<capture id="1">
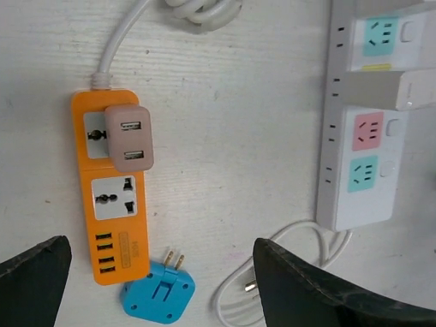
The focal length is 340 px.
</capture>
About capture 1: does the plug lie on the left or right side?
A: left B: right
A

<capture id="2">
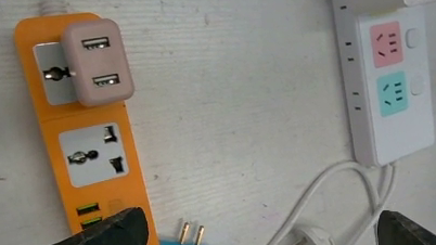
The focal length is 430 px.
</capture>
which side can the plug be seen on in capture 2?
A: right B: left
B

